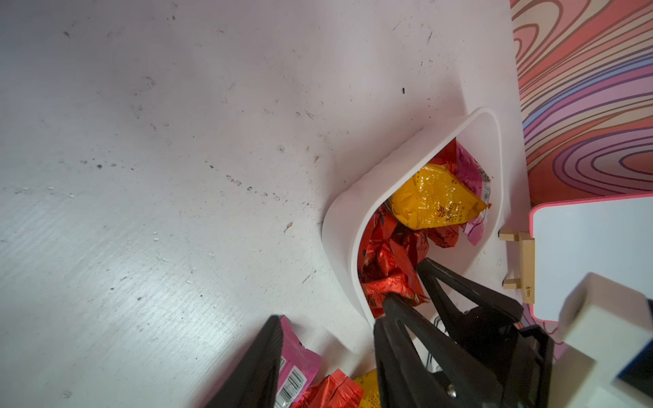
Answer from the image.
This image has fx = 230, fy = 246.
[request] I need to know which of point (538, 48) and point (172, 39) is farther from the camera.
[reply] point (538, 48)
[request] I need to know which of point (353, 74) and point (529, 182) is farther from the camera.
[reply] point (529, 182)
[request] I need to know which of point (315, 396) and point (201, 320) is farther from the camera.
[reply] point (315, 396)
